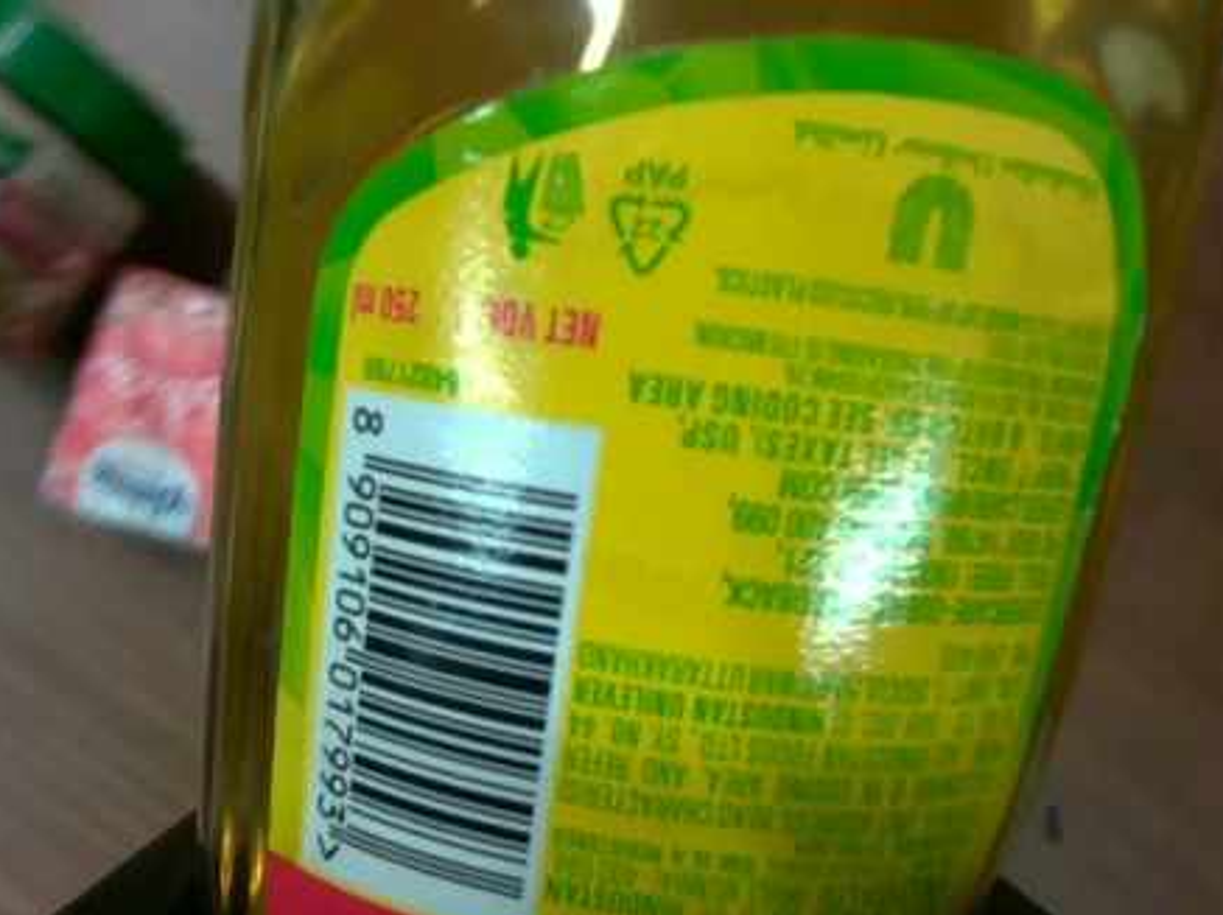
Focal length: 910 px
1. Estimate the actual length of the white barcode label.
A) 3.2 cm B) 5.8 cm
A)
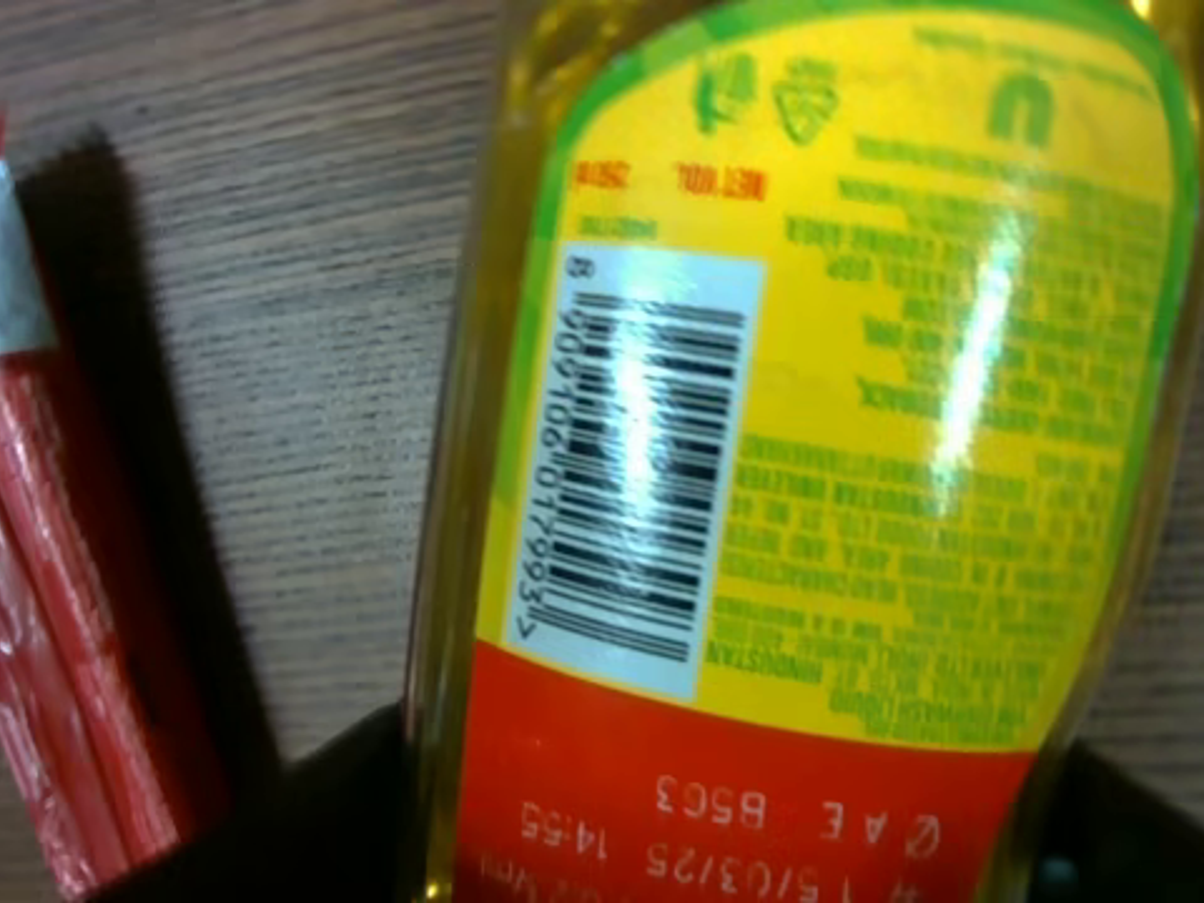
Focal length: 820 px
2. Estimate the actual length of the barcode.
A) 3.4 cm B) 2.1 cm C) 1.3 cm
A)
